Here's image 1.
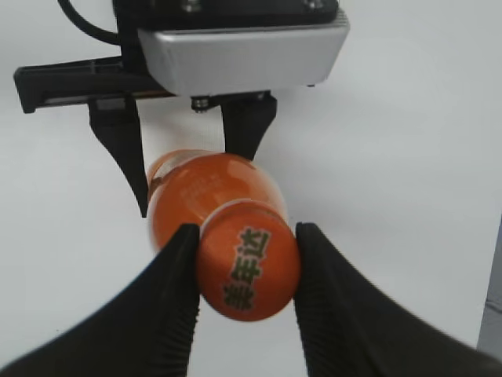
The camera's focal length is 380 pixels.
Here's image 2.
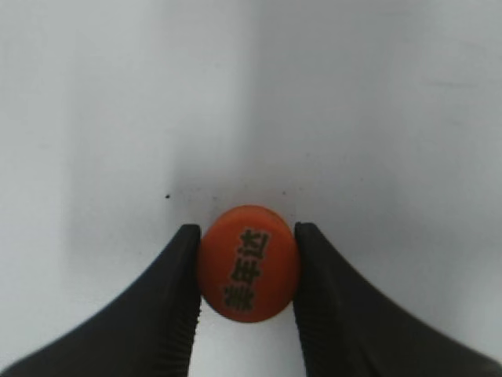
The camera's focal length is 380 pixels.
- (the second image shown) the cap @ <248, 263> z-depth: 9.7 cm
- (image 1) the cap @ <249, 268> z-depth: 9.3 cm
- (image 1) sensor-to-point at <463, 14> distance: 39.3 cm
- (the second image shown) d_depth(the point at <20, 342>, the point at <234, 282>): 2.9 cm
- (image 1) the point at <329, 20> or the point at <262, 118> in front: the point at <329, 20>
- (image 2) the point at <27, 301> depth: 12.5 cm
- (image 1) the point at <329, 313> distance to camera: 8.1 cm
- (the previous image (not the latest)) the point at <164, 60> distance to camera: 12.4 cm
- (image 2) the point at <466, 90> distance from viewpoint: 11.3 cm
